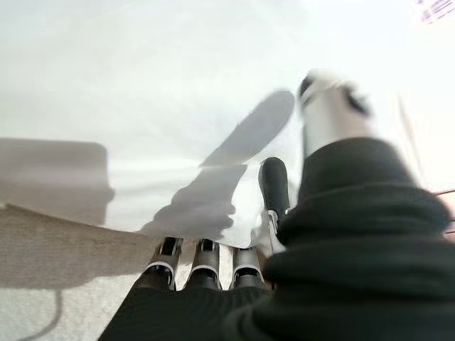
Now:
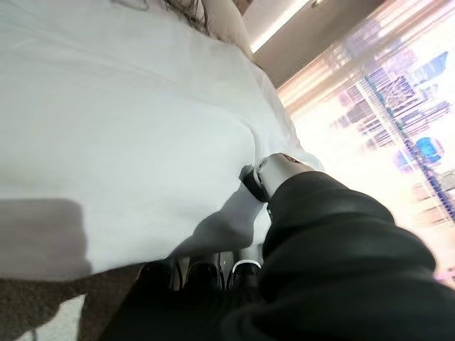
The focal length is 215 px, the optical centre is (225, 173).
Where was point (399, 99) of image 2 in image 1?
out of view
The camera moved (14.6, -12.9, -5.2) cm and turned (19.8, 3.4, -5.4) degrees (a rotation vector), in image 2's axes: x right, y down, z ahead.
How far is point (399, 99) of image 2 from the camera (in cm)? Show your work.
Same point in image 1: out of view, so can't triangulate
Estimated depth ≈ 184.6 cm
